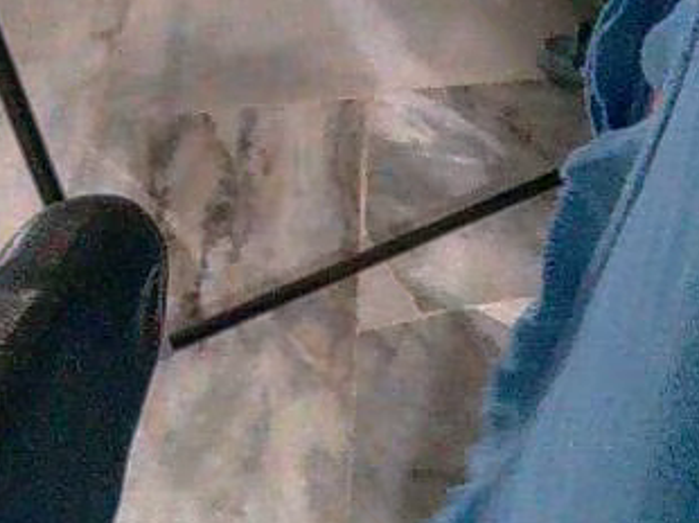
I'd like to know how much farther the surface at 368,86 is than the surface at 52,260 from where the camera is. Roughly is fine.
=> The gap is 87 cm.
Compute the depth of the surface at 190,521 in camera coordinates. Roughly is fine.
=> Close to 71 cm.
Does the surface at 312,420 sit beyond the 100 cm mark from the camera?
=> no
